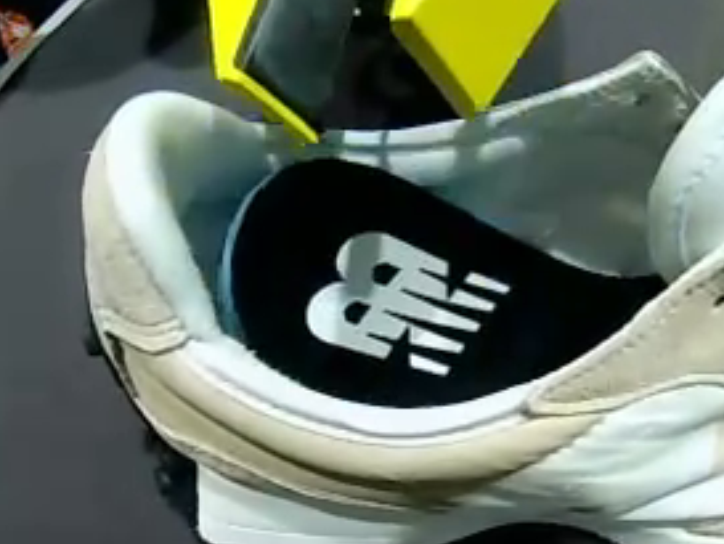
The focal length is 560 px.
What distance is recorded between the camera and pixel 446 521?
0.429 ft

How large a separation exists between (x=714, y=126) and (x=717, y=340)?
3.7 centimetres

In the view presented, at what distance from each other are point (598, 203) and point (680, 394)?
0.206 ft

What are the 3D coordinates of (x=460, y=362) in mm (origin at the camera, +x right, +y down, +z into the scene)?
(24, 22, 134)

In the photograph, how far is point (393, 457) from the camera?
92mm

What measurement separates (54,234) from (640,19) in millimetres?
439

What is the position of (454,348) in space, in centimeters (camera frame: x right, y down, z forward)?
(2.3, 1.8, 13.5)

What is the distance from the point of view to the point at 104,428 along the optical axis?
7.18 inches

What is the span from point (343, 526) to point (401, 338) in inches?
2.15

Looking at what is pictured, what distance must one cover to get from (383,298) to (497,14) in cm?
7.7

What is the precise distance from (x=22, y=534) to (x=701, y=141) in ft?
0.72

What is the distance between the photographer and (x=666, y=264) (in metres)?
0.08

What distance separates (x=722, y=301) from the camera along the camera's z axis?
79 mm

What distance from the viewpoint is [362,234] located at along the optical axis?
0.13 m

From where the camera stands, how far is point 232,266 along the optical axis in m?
0.11

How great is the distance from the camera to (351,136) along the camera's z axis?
0.427ft

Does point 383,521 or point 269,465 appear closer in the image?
point 269,465

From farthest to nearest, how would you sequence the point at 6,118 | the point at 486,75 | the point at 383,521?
1. the point at 6,118
2. the point at 383,521
3. the point at 486,75

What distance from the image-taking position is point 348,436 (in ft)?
0.30

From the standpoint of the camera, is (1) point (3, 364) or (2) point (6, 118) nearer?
(1) point (3, 364)

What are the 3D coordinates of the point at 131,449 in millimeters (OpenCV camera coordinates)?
(-81, 59, 177)

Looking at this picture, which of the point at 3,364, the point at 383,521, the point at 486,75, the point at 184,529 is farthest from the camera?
the point at 3,364

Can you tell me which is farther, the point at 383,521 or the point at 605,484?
the point at 383,521
